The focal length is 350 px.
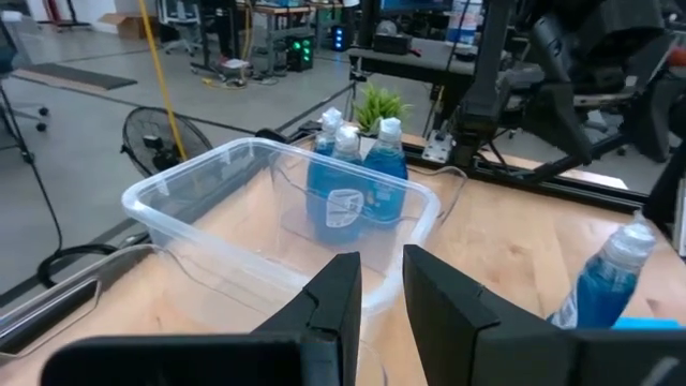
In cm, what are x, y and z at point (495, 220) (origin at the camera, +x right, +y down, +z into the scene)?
(26.0, 4.2, 60.0)

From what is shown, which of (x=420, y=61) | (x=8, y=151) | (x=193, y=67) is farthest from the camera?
(x=193, y=67)

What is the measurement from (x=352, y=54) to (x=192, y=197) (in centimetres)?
97.4

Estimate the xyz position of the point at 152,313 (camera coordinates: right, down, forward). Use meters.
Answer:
(-0.210, 0.128, 0.374)

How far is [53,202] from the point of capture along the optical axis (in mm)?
2057

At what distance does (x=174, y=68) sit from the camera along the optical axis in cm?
484.9

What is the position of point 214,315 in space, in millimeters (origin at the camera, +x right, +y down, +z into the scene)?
(-130, 119, 343)

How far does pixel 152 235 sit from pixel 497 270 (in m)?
0.43

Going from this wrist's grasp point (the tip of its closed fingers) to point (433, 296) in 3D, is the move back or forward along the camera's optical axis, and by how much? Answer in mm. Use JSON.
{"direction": "back", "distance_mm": 33}

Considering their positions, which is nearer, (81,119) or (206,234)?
(206,234)

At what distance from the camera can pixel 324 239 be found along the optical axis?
1.626 feet

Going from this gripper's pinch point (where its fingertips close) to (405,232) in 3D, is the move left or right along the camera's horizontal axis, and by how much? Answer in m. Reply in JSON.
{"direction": "right", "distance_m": 0.060}

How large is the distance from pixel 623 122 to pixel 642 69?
0.171 ft

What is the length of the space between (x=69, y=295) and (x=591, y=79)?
0.58m

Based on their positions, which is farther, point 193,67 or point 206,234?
point 193,67

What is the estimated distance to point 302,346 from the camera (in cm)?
3.5

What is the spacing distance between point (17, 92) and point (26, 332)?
4.54 metres

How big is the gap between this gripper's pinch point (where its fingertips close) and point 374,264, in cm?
36.8

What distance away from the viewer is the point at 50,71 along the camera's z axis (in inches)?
163.41

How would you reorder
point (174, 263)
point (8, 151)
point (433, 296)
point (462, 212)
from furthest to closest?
1. point (8, 151)
2. point (462, 212)
3. point (174, 263)
4. point (433, 296)

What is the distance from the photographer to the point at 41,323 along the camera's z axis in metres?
0.34

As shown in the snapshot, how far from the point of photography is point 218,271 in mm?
293

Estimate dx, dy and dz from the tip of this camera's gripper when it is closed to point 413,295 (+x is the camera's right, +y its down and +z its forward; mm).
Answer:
(8, 7, -18)

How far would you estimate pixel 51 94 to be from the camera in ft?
11.70

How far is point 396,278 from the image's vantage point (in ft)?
0.81

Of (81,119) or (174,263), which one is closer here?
(174,263)

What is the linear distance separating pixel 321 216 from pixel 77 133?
329.4 centimetres
